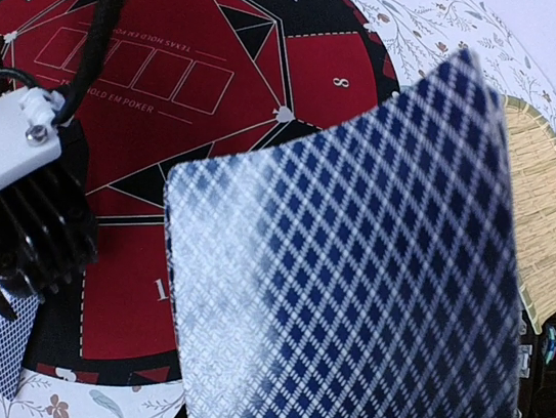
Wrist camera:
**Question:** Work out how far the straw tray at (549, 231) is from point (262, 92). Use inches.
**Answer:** ~11.3 inches

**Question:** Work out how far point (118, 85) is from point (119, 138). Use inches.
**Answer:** ~2.0 inches

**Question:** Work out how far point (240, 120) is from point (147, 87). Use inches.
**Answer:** ~3.2 inches

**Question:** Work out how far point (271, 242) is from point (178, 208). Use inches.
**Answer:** ~0.8 inches

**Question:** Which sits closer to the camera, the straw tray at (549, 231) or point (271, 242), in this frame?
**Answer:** point (271, 242)

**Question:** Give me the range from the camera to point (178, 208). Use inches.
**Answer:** ~2.5 inches

